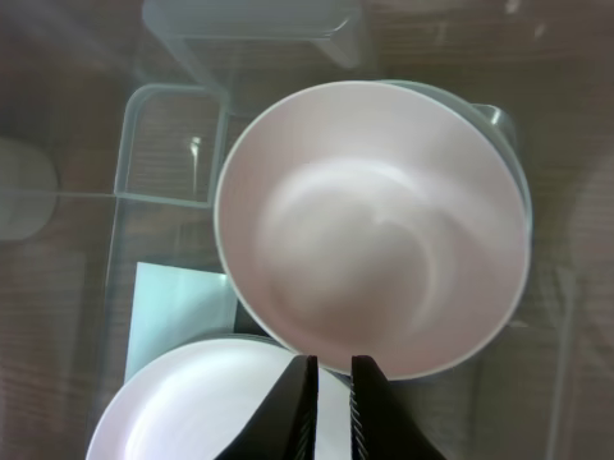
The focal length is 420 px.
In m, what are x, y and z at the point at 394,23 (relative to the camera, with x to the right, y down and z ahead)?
(0.052, -0.122, 0.241)

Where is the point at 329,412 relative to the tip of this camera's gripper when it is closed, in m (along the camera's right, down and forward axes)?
(0.007, 0.059, 0.117)

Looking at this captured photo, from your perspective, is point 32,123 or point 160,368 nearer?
point 160,368

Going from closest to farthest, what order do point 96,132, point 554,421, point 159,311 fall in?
1. point 554,421
2. point 159,311
3. point 96,132

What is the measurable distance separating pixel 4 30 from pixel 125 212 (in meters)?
0.179

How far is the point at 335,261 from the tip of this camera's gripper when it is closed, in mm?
96

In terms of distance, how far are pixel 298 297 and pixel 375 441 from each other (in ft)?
0.413

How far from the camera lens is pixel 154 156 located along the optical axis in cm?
28.1

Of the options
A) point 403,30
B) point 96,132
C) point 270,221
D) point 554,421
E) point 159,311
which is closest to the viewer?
point 270,221

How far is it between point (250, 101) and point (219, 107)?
2.2cm

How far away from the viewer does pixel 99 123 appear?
0.296 m

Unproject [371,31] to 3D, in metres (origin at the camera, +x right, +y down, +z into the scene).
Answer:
(0.039, -0.119, 0.244)

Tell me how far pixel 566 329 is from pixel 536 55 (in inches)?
5.86

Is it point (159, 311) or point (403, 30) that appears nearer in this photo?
point (403, 30)

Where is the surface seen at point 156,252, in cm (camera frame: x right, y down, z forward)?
(-9.8, 1.5, 27.7)

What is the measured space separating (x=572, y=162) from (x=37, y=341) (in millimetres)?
362

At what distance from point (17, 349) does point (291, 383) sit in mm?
311

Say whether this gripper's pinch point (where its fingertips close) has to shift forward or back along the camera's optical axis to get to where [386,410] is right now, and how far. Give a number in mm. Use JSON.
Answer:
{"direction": "back", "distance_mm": 28}

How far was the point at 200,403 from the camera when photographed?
0.777 ft

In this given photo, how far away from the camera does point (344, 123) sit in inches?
7.03

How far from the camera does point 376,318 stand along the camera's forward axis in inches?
7.05

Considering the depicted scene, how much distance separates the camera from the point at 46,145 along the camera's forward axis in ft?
1.006

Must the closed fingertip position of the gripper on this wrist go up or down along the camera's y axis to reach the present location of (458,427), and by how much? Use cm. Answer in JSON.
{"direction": "down", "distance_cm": 7.4}

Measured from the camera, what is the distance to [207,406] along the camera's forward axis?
0.236 meters

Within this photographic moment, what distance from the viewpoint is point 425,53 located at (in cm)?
23.6

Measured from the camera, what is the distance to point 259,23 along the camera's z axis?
6.60 inches

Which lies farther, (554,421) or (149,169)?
(149,169)
